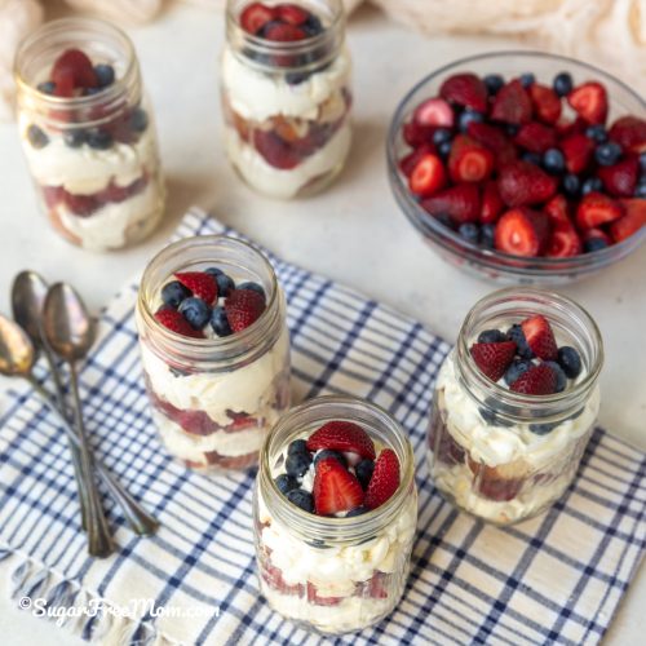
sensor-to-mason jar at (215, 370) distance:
78.8 cm
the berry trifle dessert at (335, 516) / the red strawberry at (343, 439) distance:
4.0 cm
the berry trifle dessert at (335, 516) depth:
73.8 cm
